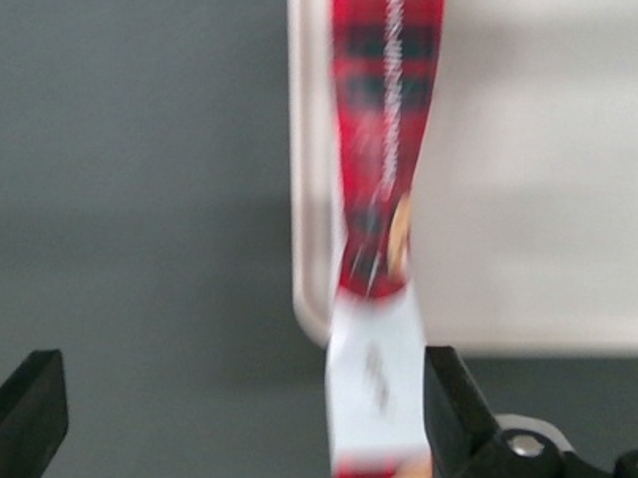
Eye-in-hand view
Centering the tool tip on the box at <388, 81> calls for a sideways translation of 5 centimetres right.
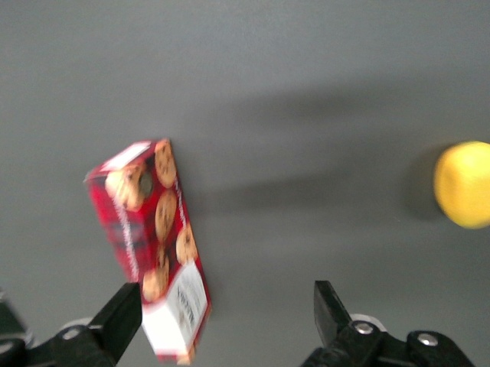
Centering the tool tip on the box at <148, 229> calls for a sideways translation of 8 centimetres left.
